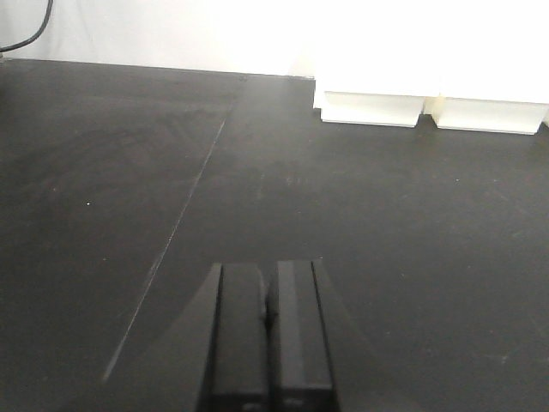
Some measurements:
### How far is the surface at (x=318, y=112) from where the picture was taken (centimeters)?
roughly 62.3 cm

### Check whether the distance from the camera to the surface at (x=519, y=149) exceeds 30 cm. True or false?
true

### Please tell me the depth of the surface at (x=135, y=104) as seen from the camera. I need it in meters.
roughly 0.629 m

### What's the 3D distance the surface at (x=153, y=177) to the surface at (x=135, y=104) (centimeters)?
roughly 22.0 cm

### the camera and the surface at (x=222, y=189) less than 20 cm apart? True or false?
false

